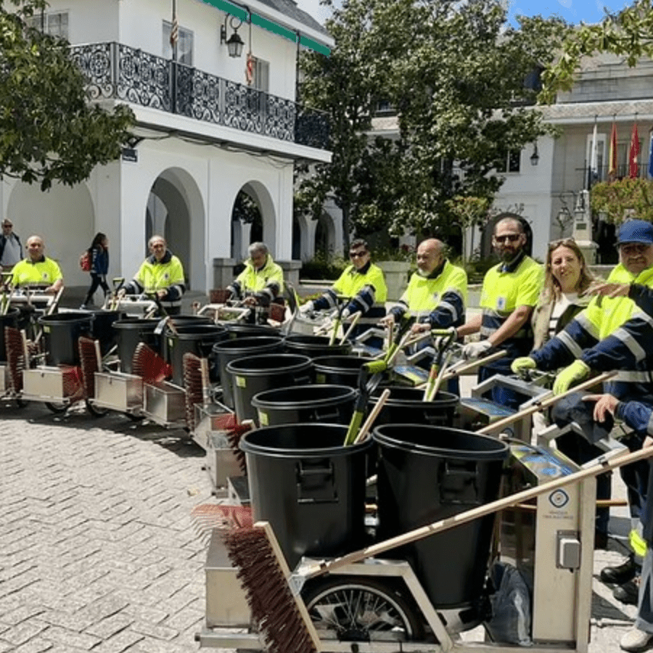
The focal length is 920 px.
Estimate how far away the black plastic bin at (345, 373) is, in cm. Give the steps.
Edges: (313, 365), (363, 370)
Actual size ~ 28.8 cm
Apparent size = sqrt((363 - 313)**2 + (370 - 365)**2) = 50 px
Depth = focal length * actual size / apparent size = 920 * 28.8 / 50 = 529.9 cm
